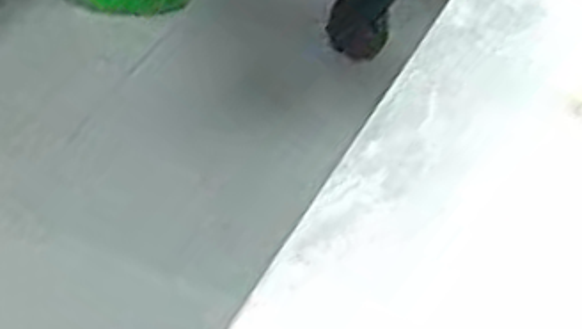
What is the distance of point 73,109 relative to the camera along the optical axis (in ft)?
7.412

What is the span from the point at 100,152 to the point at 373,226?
5.530ft

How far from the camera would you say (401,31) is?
6.325ft

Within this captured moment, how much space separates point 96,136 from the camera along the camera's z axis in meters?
2.254

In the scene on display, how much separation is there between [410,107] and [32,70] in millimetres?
1670

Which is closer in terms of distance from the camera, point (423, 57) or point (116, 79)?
point (423, 57)

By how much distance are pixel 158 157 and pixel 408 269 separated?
167.0 cm

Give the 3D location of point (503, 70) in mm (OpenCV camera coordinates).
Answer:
(118, -52, 692)

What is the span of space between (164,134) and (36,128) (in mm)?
229

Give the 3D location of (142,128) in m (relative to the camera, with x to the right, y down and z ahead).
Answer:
(-0.258, -0.062, 2.244)

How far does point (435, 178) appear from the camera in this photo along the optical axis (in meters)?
0.644

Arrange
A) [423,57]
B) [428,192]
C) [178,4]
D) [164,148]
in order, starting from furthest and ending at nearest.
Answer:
[164,148], [178,4], [423,57], [428,192]

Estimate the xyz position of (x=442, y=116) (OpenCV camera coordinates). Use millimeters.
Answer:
(80, -25, 664)

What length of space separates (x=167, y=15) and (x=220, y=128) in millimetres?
220

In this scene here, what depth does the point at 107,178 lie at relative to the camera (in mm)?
2266

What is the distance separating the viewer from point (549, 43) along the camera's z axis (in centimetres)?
70.8

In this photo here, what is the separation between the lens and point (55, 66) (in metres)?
2.214

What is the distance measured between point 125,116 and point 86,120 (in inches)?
2.71

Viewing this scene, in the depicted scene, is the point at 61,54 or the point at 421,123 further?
the point at 61,54

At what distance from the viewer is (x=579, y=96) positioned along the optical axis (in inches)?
26.82

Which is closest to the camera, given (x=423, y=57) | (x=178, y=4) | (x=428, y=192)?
(x=428, y=192)

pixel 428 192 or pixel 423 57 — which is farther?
pixel 423 57

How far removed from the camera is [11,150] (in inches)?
90.50
